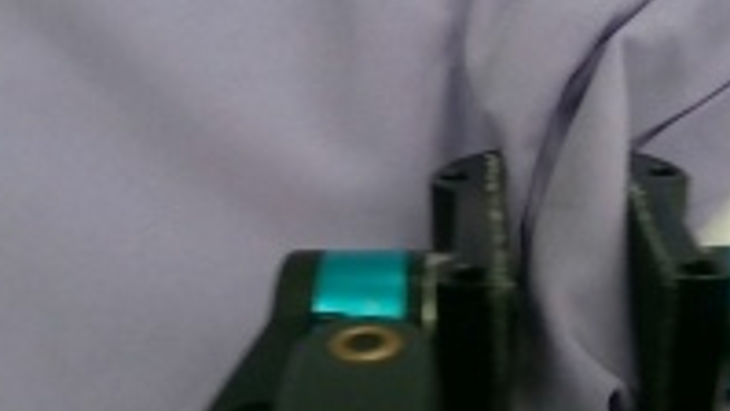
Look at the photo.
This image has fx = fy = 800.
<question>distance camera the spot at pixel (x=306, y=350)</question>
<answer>Roughly 69 millimeters.</answer>
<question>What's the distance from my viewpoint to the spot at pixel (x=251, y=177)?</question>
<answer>Roughly 115 millimeters from the viewpoint.</answer>
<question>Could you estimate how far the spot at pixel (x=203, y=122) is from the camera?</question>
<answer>121 millimeters or so.</answer>
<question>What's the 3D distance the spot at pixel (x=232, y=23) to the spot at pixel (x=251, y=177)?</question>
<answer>29 millimeters or so.</answer>
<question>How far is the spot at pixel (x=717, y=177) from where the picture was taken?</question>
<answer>The camera is 101 millimeters from the spot at pixel (x=717, y=177).</answer>
